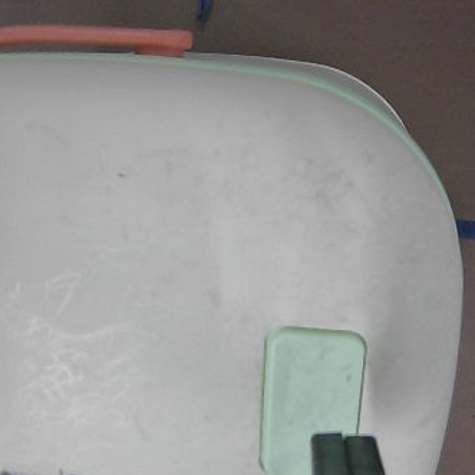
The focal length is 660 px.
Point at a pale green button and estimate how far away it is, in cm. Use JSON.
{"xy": [314, 365], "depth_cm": 16.9}
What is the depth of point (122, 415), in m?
0.178
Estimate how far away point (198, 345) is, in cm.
17.1
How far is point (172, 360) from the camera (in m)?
0.172
